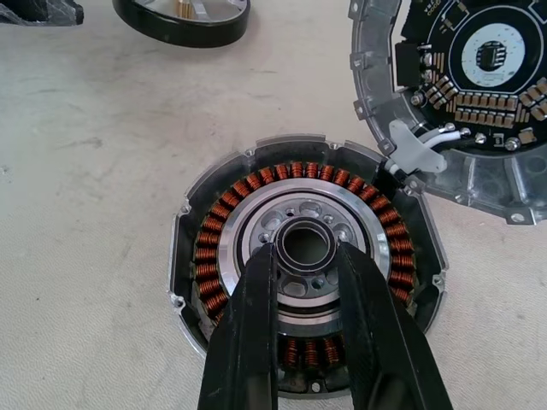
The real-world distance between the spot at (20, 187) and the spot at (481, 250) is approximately 0.212 meters.
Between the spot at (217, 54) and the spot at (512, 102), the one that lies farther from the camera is the spot at (217, 54).
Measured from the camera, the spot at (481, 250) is 0.139 meters away.
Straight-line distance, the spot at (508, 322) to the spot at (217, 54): 0.209 meters.
